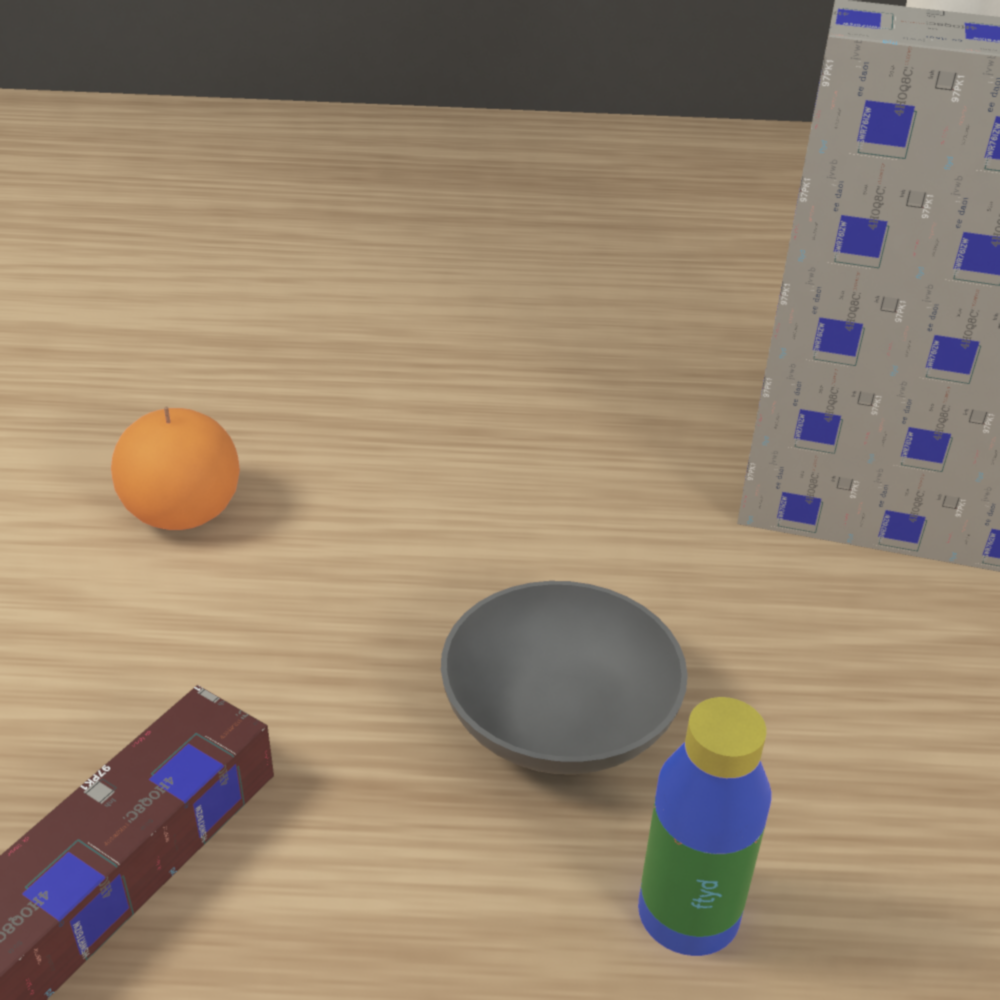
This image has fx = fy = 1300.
the depth at the bottle at pixel (706,830)?

51.1 cm

Give me the range from the camera to pixel (180,455).

73.1 cm

How far into the scene is the bowl at pixel (563,676), counting from the camera?

68.5 cm

